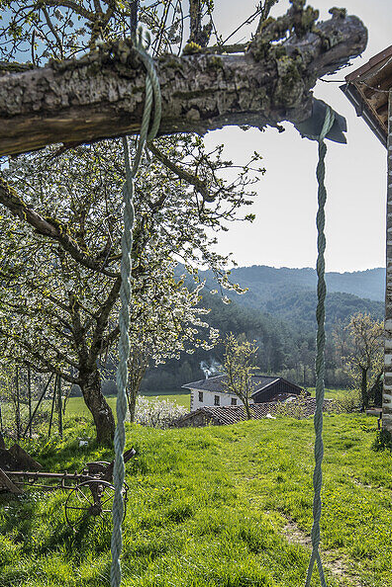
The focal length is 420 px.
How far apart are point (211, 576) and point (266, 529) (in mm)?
1149

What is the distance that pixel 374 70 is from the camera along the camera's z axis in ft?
26.4

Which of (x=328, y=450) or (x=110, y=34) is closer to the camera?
(x=110, y=34)

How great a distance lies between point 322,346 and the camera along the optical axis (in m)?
2.01

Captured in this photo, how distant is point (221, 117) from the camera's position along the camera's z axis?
5.89 ft

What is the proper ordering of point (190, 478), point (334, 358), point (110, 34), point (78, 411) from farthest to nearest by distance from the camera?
point (334, 358), point (78, 411), point (190, 478), point (110, 34)

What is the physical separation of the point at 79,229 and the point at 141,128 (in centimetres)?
564

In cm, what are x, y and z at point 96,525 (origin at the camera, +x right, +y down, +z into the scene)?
(-105, 246, 397)

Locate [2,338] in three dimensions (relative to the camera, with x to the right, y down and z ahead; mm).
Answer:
(-3914, 957, 8053)

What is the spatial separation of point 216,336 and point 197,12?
8.44m

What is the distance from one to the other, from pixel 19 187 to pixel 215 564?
247 inches

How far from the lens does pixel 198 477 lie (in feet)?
18.6

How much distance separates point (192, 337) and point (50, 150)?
5144 millimetres

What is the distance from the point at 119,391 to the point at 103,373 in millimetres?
8288

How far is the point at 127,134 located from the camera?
1.67m

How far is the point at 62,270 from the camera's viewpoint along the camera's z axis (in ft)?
23.7

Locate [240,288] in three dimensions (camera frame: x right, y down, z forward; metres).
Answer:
(0.77, -0.01, 7.79)

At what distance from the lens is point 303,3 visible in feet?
6.15

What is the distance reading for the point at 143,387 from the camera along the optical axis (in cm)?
6462

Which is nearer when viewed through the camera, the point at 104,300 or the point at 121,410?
the point at 121,410

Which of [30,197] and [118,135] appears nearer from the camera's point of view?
[118,135]

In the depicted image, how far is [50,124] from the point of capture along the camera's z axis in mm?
1624

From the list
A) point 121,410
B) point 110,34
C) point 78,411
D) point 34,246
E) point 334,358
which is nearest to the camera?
point 121,410
